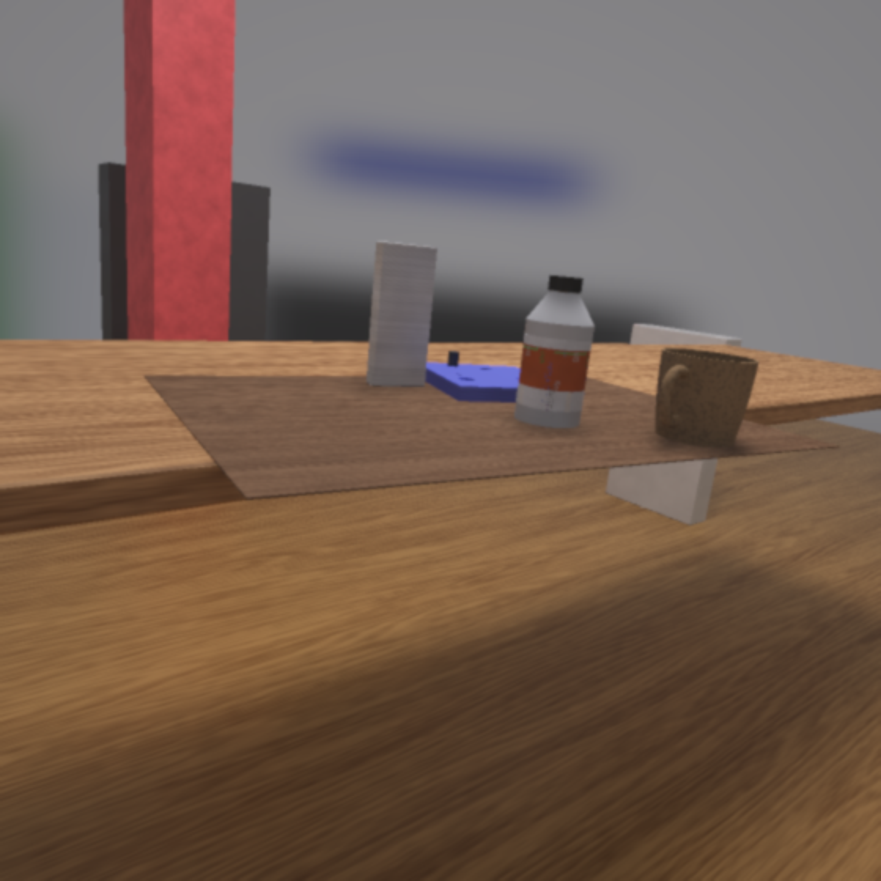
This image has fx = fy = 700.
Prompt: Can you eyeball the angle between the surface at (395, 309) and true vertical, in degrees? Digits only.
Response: 0

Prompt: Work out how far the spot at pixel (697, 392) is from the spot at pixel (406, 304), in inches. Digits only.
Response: 11.9

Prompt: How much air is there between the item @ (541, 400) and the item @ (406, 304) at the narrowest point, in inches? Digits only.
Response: 5.2

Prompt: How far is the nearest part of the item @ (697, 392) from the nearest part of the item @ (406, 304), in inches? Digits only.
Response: 9.5

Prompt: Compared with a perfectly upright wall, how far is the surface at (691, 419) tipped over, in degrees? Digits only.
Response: 7

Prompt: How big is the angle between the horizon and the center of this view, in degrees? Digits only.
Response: 14

